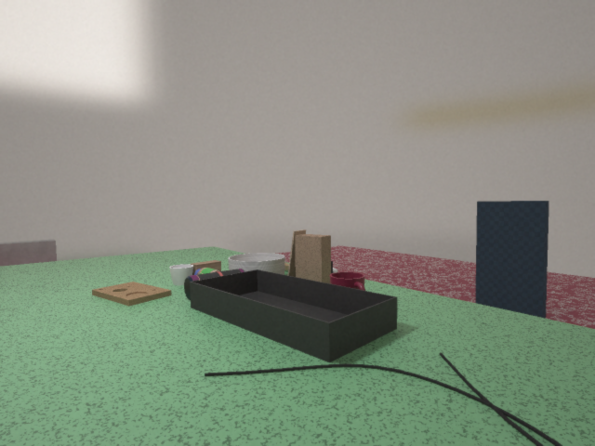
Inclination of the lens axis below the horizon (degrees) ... 3
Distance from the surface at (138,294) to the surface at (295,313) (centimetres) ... 45.7
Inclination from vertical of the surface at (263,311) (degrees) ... 0
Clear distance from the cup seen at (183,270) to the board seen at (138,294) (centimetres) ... 6.3
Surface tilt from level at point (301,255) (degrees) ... 90
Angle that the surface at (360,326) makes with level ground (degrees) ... 90
